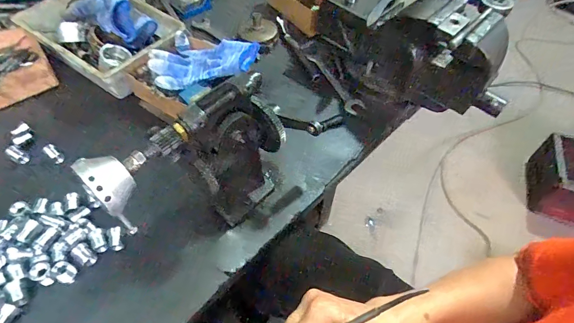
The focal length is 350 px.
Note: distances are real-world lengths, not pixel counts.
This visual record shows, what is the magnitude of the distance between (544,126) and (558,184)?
603mm

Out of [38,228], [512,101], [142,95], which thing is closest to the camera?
[38,228]

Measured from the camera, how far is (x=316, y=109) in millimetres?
592

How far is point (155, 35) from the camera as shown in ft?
2.052

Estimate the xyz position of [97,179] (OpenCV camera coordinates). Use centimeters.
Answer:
(-14.8, 1.4, 27.3)

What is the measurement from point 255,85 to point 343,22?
0.313 metres

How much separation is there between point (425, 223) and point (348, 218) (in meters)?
0.239

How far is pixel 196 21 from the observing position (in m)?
0.714

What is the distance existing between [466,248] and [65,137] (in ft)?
3.593

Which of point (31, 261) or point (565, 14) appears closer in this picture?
point (31, 261)

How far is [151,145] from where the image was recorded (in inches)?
12.41

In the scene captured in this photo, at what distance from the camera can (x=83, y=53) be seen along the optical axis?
2.013 feet

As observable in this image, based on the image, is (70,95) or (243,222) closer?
(243,222)

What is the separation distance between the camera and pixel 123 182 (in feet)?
0.943

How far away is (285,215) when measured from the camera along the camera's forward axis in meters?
0.476

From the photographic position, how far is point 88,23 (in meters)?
0.602

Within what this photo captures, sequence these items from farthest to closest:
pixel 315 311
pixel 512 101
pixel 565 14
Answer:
pixel 565 14 > pixel 512 101 > pixel 315 311

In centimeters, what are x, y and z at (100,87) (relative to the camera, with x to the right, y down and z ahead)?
(-30.7, -12.1, 57.8)

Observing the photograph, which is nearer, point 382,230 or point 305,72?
point 305,72

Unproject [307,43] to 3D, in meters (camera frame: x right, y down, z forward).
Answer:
(0.041, -0.235, 0.700)

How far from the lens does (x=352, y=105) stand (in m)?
0.592

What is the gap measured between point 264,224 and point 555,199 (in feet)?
3.688

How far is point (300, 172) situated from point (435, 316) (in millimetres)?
249
